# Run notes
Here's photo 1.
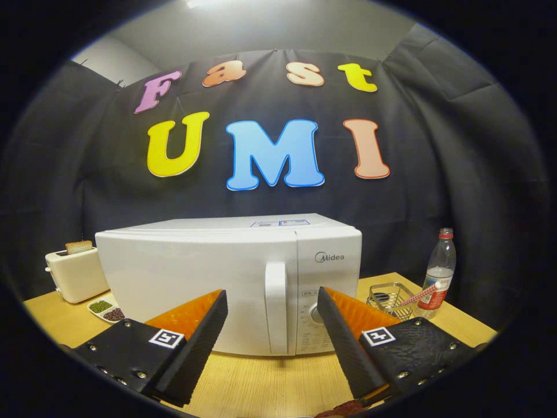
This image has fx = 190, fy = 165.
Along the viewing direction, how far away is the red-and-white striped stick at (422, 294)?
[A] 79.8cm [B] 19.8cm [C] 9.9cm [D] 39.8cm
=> [B]
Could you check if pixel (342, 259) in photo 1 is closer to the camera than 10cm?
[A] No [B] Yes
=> [A]
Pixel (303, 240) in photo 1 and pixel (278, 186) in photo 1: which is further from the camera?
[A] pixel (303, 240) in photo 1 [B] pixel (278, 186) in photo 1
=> [B]
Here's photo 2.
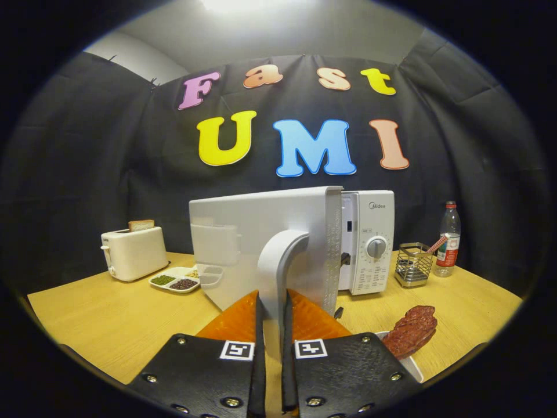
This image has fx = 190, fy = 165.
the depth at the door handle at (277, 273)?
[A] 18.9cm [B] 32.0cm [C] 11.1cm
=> [C]
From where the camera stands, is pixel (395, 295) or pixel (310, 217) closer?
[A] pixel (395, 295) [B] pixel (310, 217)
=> [B]
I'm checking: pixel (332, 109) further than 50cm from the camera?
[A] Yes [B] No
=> [A]
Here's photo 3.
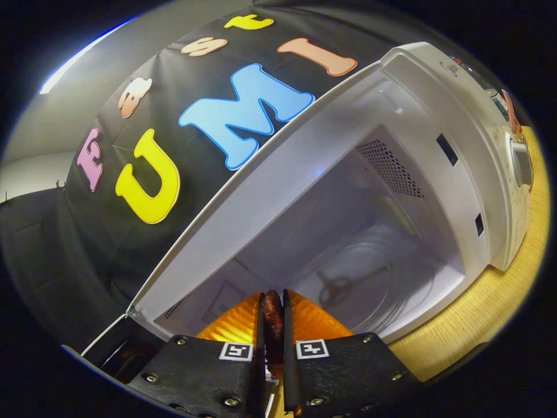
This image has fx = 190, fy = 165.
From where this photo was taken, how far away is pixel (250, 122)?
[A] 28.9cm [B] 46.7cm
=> [B]
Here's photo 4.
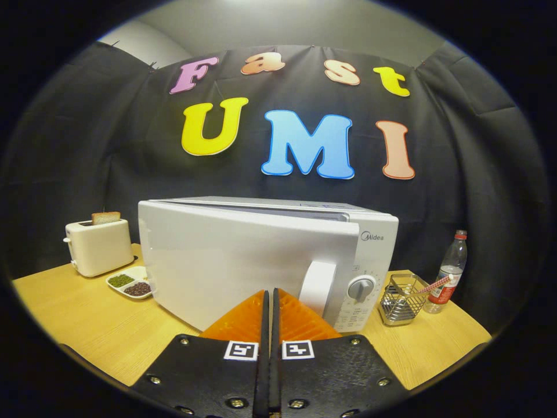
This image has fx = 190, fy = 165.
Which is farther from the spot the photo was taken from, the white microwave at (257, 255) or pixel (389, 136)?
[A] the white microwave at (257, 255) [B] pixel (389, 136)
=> [B]
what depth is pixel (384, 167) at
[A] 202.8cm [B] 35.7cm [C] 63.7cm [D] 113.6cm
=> [C]
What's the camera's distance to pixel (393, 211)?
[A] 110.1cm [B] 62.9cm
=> [B]
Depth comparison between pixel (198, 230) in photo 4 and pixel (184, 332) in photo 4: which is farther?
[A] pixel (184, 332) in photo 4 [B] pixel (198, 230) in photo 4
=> [A]
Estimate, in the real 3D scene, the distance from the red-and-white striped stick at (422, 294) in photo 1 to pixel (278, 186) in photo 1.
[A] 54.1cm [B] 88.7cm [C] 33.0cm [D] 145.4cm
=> [A]
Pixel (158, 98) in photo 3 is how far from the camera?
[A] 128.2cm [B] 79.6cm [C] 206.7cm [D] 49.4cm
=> [D]
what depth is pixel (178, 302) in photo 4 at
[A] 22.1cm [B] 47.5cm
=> [A]
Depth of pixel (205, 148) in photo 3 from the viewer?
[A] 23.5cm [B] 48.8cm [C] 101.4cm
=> [B]
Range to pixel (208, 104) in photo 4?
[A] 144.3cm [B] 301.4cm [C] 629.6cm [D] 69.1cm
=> [D]
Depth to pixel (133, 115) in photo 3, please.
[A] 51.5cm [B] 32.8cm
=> [A]
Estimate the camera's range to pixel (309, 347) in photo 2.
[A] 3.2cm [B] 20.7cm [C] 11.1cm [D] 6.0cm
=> [D]
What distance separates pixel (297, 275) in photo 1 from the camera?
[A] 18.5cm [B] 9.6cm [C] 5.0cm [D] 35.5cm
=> [A]
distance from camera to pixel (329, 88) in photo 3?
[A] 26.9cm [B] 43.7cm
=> [B]
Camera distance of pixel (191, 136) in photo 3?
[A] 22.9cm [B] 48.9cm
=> [B]
